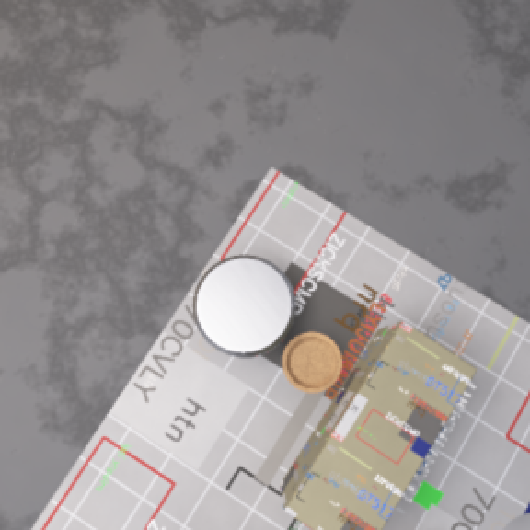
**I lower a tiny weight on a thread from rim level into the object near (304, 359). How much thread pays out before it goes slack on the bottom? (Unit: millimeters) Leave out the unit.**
6

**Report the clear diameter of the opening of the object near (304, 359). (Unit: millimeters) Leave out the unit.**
44

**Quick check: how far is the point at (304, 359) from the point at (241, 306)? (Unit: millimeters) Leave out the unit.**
76

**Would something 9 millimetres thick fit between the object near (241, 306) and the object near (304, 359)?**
No

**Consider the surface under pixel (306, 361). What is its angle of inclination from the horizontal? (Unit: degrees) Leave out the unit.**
0

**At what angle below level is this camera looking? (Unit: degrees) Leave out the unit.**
78

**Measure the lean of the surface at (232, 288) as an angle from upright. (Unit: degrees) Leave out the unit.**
90

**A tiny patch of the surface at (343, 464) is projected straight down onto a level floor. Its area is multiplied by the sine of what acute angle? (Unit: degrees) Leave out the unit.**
90

